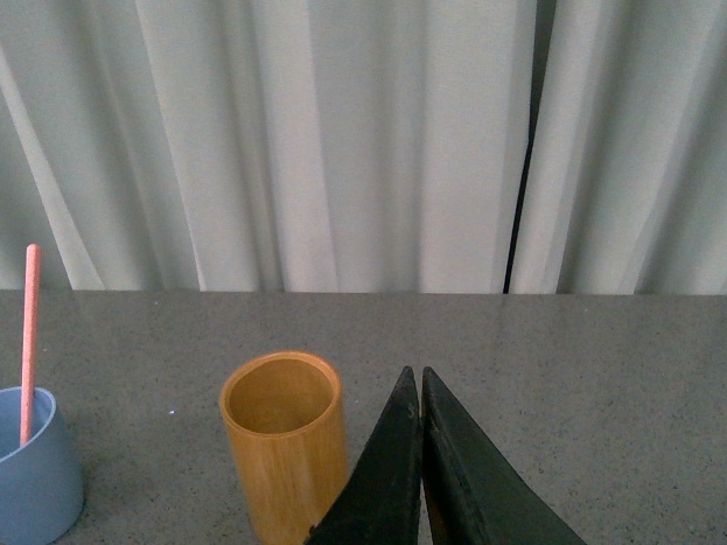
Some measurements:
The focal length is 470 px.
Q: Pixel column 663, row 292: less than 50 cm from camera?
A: No
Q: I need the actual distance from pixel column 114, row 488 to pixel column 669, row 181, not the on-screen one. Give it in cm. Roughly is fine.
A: 69
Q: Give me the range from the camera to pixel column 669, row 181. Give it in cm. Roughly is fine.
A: 57
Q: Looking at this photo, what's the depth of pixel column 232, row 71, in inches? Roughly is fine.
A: 21
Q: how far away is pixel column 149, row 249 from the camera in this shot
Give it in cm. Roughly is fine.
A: 70
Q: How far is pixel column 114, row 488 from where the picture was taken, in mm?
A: 398
